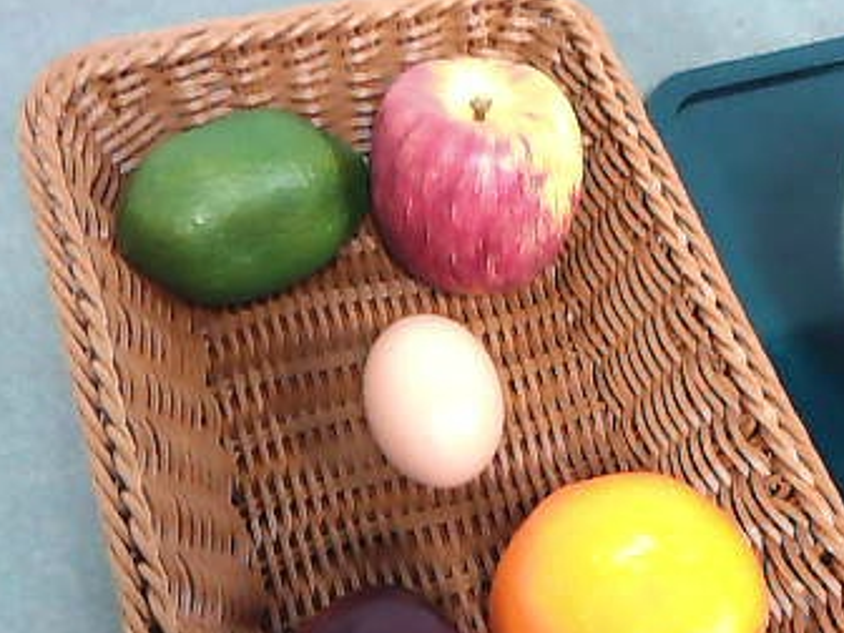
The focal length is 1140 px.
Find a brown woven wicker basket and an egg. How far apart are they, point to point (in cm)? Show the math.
Brown woven wicker basket: pixel (252, 498), depth ≈ 36.8 cm
Egg: pixel (430, 385), depth ≈ 34.8 cm
Gap across the image ≈ 6.9 cm
Depth gap = 36.8 - 34.8 = 2.0 cm
Distance = sqrt(gap across the image^2 + depth gap^2) = sqrt(6.9^2 + 2.0^2) = 7.2 cm
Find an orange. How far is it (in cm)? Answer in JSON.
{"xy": [631, 594], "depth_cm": 30.1}
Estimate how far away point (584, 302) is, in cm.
40.3
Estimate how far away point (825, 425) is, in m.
0.409
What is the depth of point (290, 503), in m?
0.370
